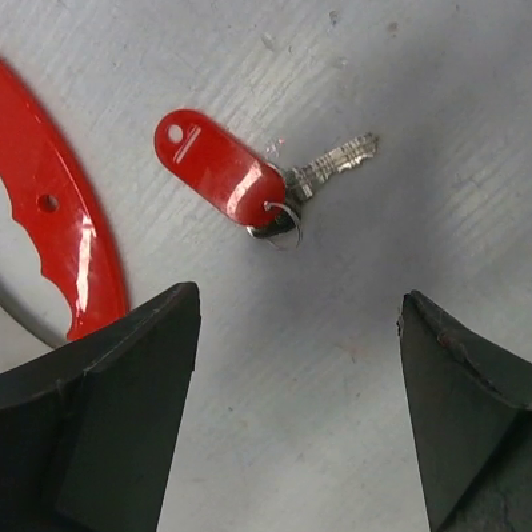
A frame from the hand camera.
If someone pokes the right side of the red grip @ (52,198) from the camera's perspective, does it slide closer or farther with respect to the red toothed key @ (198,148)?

Farther.

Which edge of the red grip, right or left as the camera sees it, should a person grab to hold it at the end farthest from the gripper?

Left.

